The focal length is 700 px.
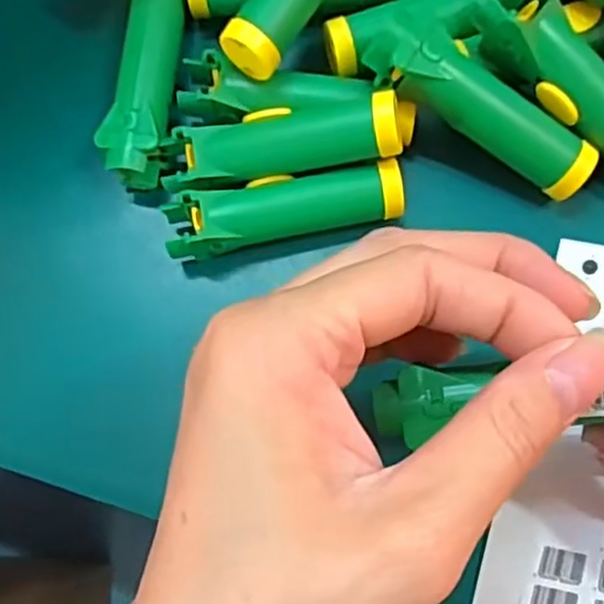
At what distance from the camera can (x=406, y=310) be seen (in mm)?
156

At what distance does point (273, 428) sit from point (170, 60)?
171mm

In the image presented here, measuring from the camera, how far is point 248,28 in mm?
232

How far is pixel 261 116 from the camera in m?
0.24

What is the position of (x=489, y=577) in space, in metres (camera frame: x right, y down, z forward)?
(0.062, 0.091, 0.220)

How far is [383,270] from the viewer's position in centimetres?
15.6

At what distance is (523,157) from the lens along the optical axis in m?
0.24

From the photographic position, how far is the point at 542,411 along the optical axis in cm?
14.4

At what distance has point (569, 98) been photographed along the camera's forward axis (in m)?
0.23

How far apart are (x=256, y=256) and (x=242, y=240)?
0.01m

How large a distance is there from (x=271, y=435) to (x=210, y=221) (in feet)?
0.39

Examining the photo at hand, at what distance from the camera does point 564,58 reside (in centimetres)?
22.8

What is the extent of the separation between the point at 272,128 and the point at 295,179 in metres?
0.02

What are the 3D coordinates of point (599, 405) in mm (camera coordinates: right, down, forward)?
(70, 25, 162)

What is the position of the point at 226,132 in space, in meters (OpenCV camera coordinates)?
(-0.025, -0.054, 0.240)

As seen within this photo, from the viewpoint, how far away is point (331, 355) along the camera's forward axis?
14.4 cm
